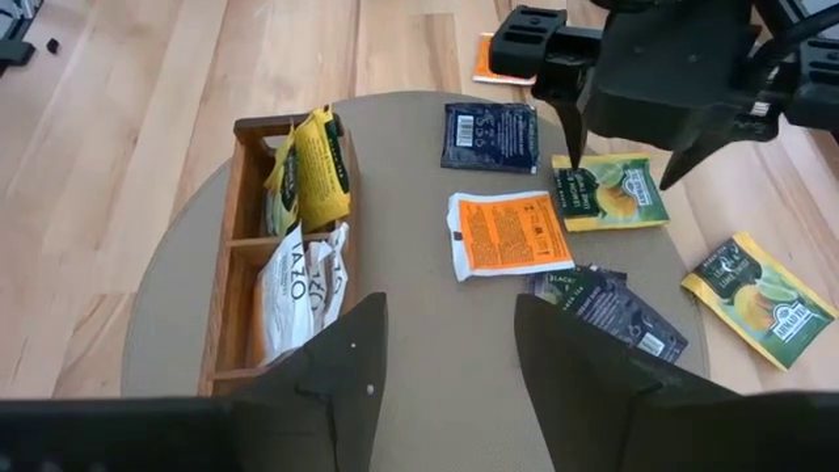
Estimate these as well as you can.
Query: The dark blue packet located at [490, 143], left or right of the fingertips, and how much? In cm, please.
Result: 4.8 cm to the right.
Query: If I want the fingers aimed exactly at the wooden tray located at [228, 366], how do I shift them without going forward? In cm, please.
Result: 11.0 cm to the left, 8.6 cm down.
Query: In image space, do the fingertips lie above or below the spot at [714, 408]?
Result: Above.
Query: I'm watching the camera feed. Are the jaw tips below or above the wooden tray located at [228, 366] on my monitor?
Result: Above.
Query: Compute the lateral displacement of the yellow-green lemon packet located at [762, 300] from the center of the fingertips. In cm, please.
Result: 21.5 cm to the right.
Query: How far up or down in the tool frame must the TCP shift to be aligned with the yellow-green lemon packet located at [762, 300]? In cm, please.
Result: 7.8 cm down.
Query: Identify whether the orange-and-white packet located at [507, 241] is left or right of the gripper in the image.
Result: Right.
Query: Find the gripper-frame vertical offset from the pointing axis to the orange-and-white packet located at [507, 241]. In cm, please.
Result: 5.0 cm down.
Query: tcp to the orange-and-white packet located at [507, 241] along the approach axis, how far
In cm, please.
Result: ~18.0 cm.
